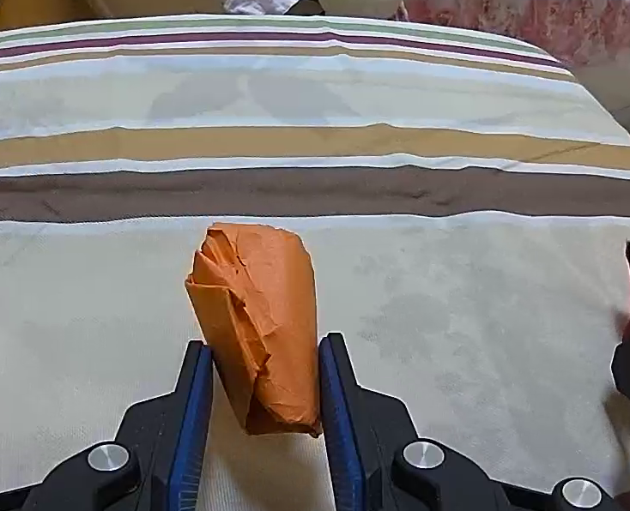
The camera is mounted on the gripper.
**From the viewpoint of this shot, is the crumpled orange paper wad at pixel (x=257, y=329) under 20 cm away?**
yep

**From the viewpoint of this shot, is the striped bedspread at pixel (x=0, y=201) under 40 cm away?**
yep

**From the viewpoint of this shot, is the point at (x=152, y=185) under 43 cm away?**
yep

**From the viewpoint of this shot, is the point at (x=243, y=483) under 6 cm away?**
nope

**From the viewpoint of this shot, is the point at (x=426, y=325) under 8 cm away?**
nope

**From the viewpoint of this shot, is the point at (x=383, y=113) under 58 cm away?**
yep

